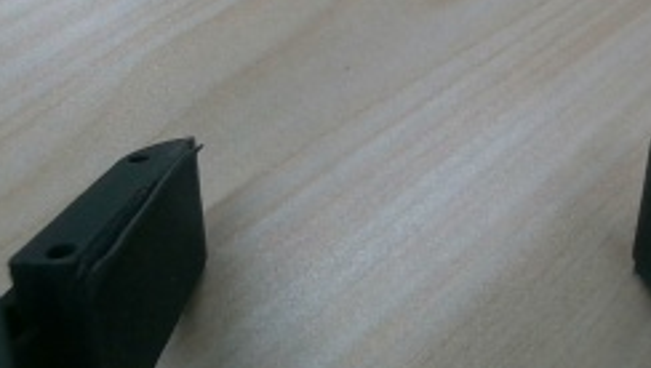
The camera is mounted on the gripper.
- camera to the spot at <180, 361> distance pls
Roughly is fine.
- 10 cm
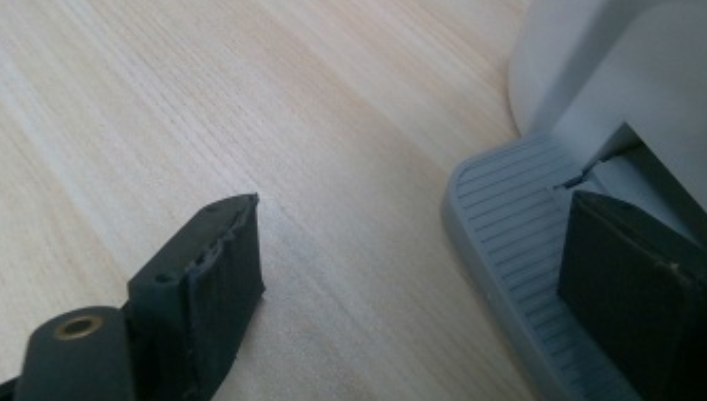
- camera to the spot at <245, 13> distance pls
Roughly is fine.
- 16 cm
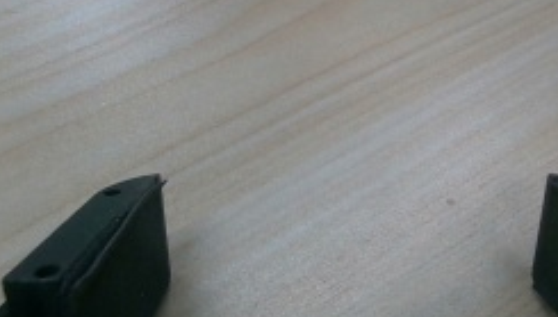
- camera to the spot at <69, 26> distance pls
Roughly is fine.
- 15 cm
